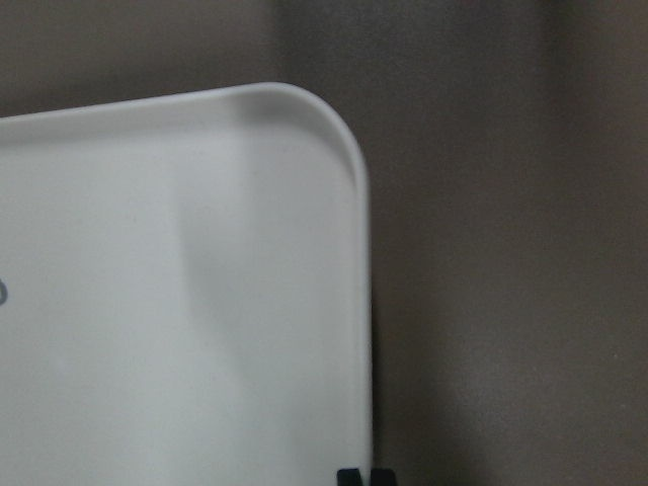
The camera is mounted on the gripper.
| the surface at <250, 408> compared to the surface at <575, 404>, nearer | the surface at <250, 408> |
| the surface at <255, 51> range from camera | 236 millimetres |
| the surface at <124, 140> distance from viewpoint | 217 millimetres |
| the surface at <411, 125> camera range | 229 millimetres |
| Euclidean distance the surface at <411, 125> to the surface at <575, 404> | 161 millimetres |
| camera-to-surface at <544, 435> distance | 237 millimetres |
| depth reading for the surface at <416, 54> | 225 millimetres |
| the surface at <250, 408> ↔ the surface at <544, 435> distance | 150 millimetres |
